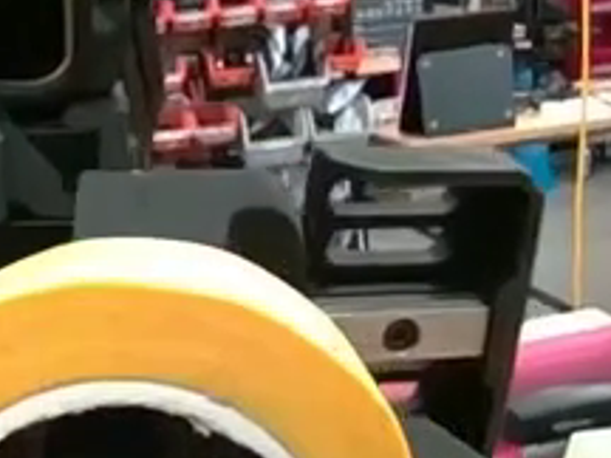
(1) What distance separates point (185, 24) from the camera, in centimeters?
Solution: 202.4 cm
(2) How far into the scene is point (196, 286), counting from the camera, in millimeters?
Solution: 82 mm
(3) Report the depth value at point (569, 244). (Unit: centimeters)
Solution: 368.9 cm
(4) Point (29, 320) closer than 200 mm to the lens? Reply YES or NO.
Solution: YES
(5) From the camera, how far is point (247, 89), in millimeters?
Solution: 2065 mm
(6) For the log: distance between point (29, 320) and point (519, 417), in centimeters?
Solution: 43.5 cm
